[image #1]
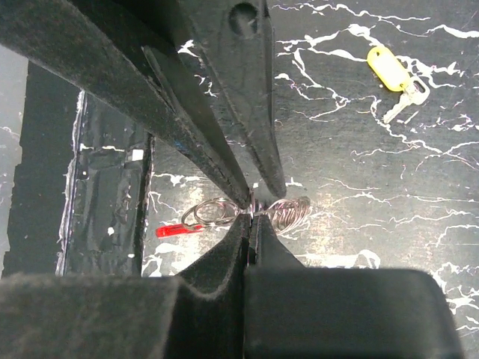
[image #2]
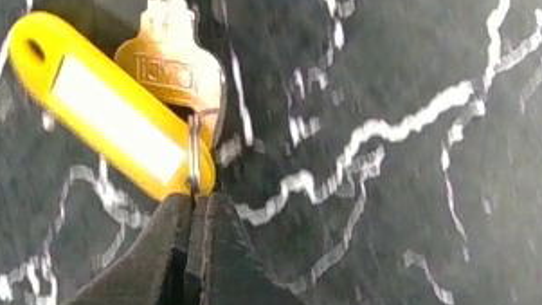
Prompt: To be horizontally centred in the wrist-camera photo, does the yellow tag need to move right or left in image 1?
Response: left

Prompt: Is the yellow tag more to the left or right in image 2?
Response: left

